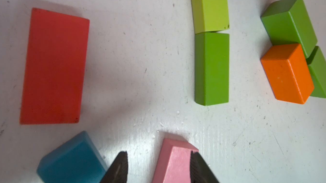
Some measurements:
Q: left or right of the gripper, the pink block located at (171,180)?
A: right
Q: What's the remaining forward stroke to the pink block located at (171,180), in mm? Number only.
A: 15
